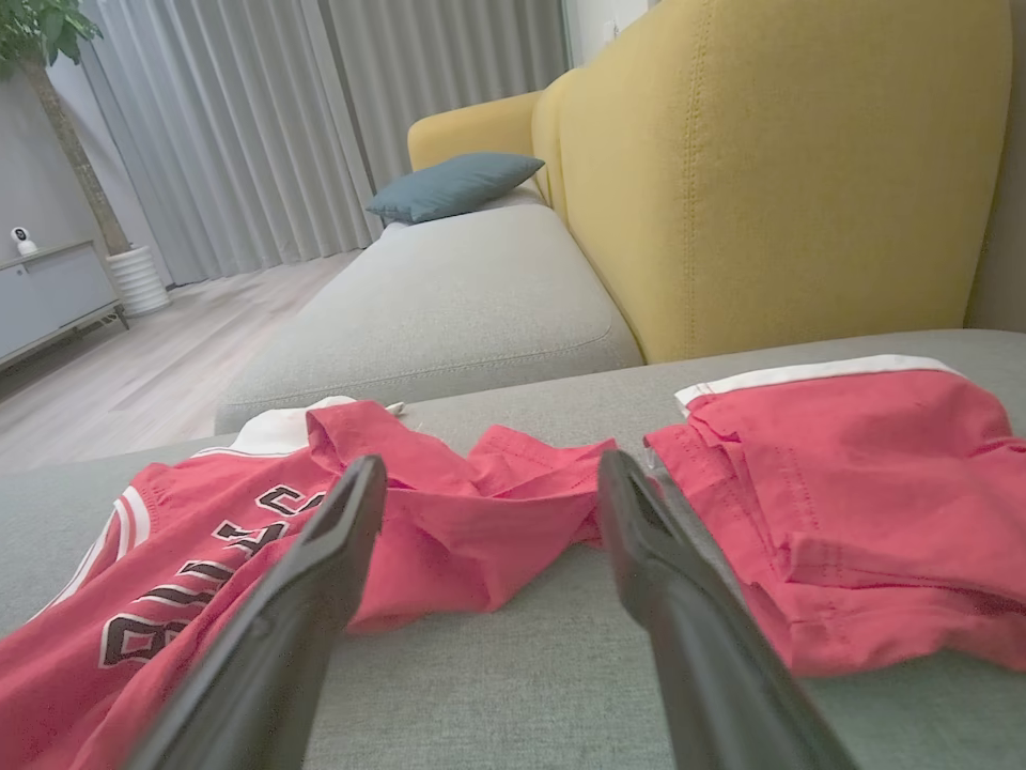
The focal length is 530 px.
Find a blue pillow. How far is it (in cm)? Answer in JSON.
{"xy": [444, 190], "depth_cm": 159.8}
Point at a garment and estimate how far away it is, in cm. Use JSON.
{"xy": [918, 538], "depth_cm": 18.0}
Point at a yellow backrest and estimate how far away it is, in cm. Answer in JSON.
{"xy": [771, 151], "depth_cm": 44.5}
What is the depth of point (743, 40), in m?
0.418
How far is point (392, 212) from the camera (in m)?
1.741
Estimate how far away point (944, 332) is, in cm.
42.6
